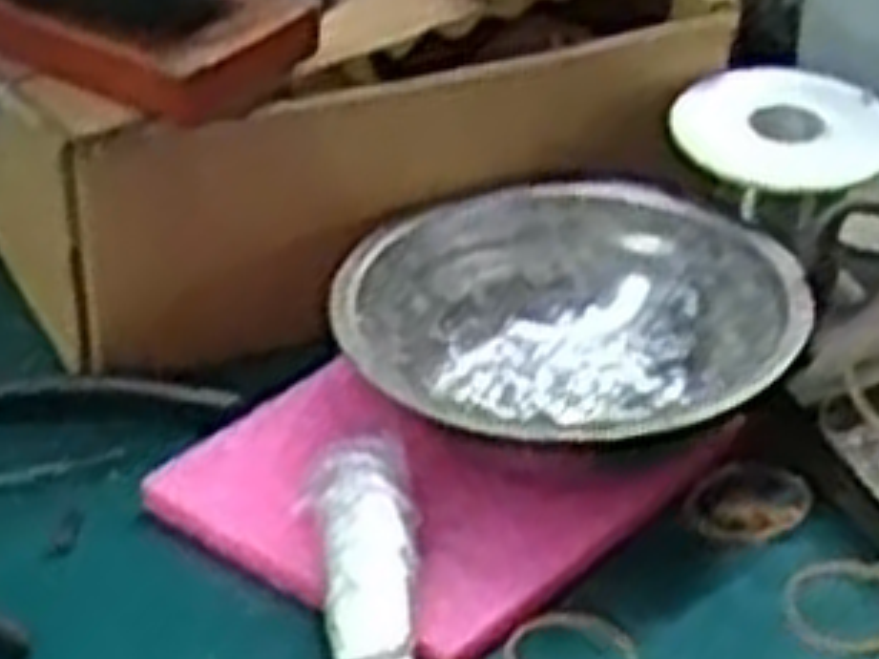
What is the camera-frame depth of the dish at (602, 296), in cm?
61.8
